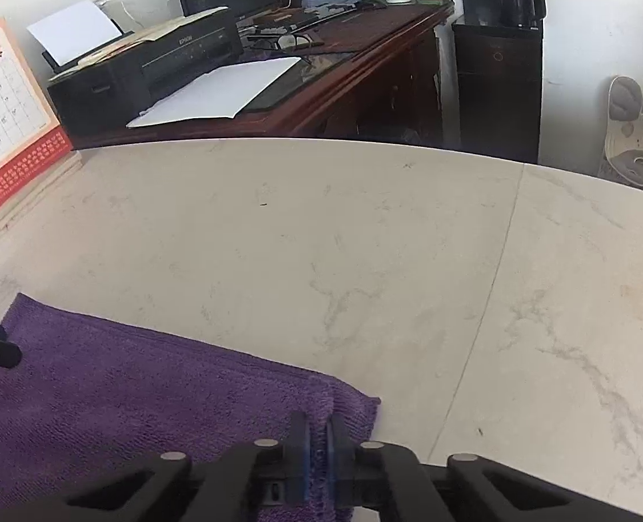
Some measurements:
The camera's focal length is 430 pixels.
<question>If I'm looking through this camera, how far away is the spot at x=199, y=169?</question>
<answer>Approx. 41.7 centimeters</answer>
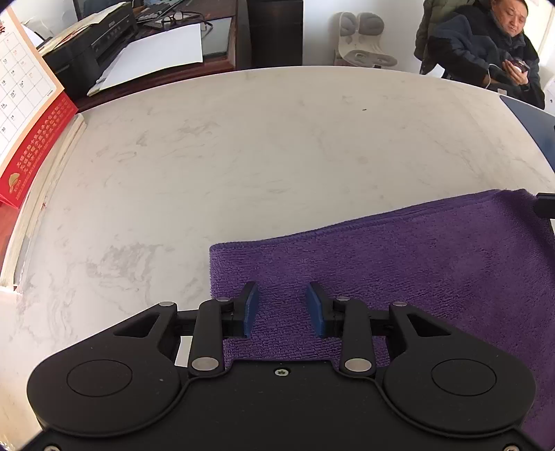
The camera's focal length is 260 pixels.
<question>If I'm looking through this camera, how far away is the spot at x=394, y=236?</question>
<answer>Approx. 18.6 centimeters</answer>
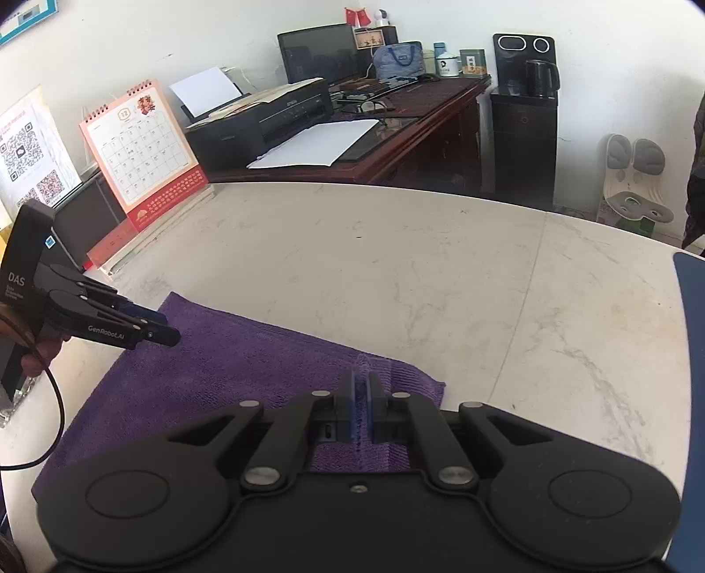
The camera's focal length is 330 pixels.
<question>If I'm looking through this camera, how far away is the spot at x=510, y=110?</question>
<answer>Approx. 114.4 centimeters</answer>
